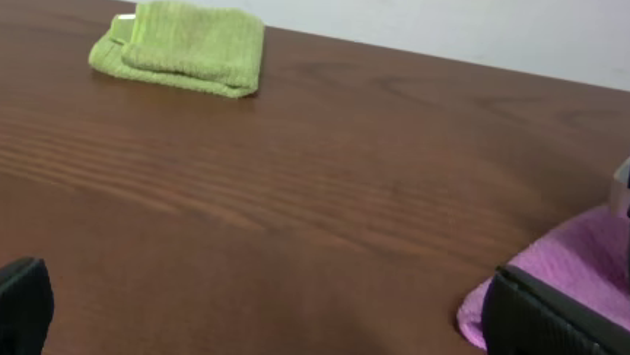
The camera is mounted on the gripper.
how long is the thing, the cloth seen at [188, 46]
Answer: Along its longest axis, the cloth seen at [188, 46] measures 15.9 centimeters.
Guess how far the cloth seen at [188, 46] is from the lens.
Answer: Seen from the camera, the cloth seen at [188, 46] lies at a depth of 48.2 centimeters.
